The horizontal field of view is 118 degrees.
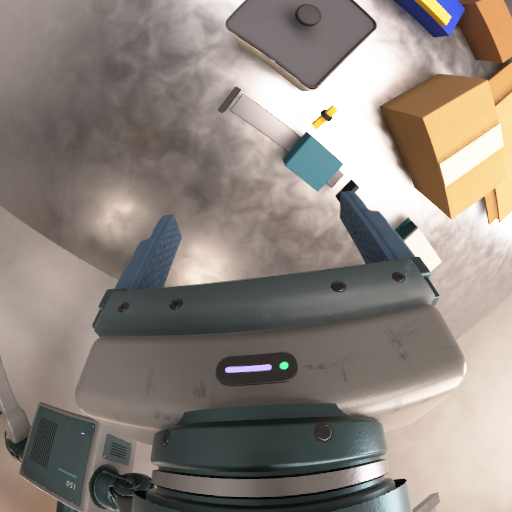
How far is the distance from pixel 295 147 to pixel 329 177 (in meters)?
0.080

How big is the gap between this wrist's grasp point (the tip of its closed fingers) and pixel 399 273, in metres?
0.107

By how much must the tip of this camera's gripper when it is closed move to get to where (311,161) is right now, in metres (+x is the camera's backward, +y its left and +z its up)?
(-0.232, -0.093, 0.133)

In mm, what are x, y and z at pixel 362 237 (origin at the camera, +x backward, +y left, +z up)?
(-122, -56, 10)

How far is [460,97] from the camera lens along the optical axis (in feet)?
0.776

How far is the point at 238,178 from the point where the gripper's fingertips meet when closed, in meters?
0.354

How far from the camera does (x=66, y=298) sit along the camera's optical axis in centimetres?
117.1

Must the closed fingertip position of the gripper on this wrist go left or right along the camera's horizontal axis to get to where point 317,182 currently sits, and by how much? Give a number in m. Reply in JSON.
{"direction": "right", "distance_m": 0.108}

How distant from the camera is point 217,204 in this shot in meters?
0.524

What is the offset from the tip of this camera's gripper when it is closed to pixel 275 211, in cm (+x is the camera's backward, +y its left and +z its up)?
(-37.6, -4.2, 7.0)

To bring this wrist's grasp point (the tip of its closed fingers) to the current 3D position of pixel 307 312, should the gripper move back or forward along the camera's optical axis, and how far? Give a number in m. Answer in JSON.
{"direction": "back", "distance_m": 0.096}

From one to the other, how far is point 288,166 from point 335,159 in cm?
8.4

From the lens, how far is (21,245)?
110.6cm

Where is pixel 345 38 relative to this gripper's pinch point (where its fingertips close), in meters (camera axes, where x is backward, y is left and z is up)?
(-0.094, -0.134, 0.302)

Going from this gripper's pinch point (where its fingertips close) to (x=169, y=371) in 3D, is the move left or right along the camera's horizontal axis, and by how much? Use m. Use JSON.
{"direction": "left", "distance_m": 0.023}

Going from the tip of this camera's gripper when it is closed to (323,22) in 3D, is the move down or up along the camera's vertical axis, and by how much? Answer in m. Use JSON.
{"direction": "up", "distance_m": 0.319}

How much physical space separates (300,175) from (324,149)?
6.2cm

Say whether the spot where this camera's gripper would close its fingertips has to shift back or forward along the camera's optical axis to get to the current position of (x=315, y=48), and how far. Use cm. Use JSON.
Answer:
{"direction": "forward", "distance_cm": 10.9}

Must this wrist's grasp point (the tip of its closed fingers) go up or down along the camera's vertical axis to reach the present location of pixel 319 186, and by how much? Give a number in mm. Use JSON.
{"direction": "up", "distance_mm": 97}

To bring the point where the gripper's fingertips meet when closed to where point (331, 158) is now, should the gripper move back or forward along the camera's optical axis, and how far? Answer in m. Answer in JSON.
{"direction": "forward", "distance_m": 0.228}
